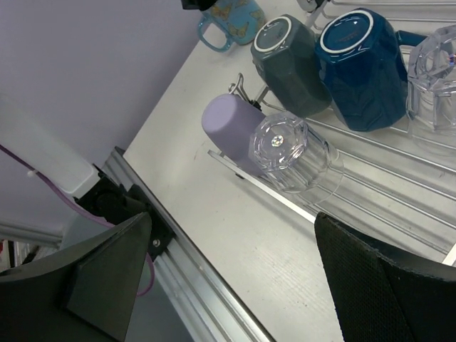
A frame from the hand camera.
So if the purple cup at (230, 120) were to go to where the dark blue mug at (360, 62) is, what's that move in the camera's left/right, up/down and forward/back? 11.3 cm to the right / 3.8 cm up / 6.6 cm back
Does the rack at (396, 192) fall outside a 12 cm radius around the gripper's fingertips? Yes
